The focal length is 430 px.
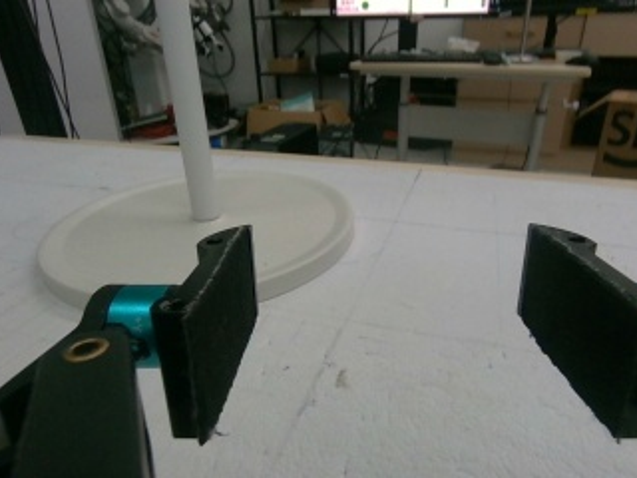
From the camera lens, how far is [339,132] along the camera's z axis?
76.16 inches

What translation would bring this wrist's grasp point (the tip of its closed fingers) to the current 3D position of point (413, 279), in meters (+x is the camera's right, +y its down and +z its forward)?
(0.040, 0.018, 0.142)

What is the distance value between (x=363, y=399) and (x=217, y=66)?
3.590 metres

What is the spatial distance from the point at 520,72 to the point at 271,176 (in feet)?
3.951

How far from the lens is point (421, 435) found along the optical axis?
6.24 inches

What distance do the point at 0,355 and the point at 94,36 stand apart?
7.954 feet

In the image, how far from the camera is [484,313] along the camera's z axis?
8.73 inches

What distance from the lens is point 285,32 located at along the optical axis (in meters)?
3.201

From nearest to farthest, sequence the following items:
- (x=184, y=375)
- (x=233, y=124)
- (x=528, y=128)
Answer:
(x=184, y=375)
(x=528, y=128)
(x=233, y=124)

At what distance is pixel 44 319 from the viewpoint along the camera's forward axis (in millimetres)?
234

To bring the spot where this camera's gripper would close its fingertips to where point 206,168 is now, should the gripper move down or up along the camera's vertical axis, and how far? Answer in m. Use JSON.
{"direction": "up", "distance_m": 0.055}

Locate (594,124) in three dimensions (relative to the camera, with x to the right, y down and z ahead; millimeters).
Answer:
(1427, -593, 2143)

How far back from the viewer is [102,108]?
226.5 cm

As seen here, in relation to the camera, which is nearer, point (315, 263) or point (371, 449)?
point (371, 449)

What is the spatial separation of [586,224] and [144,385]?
310 millimetres

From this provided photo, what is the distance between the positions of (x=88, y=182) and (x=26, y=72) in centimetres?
109.0

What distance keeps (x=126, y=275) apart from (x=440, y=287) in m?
0.178

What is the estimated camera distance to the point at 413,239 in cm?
29.8

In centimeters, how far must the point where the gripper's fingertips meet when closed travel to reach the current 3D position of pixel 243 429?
9.5

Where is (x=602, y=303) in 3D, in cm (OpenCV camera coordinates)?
(5.0, 1.1, 7.3)

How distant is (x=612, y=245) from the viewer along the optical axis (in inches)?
11.03

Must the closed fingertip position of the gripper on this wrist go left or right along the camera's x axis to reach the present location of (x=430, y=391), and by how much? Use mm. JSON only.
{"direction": "right", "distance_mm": 31}

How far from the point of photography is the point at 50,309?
9.53 inches

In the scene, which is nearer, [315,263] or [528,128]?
[315,263]

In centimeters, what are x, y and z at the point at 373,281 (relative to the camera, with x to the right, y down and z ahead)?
(3.2, 2.5, 25.4)

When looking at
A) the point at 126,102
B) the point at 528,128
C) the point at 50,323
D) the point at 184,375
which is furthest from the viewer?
the point at 126,102
